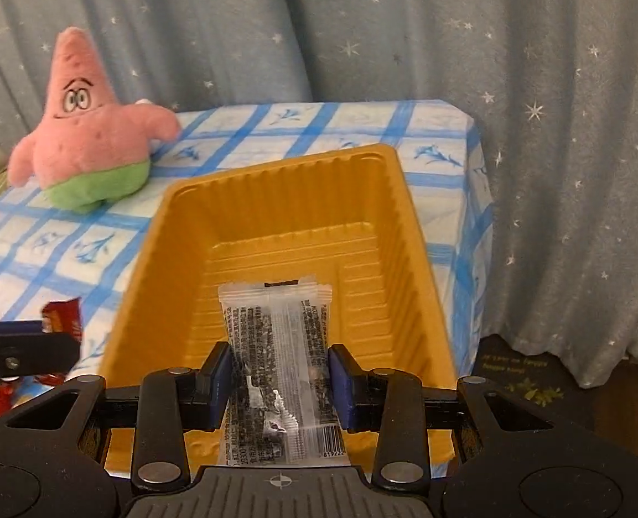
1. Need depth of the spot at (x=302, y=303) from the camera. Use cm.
Somewhere near 15.1 cm.
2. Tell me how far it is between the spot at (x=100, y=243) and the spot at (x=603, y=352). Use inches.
About 41.2 in.
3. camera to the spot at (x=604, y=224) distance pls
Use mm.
The spot at (x=604, y=224) sits about 681 mm away.
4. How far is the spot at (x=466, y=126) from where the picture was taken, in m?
It's 0.511 m away.
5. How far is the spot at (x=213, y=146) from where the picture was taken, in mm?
Roughly 587 mm.
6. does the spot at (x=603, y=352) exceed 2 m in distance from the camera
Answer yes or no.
No
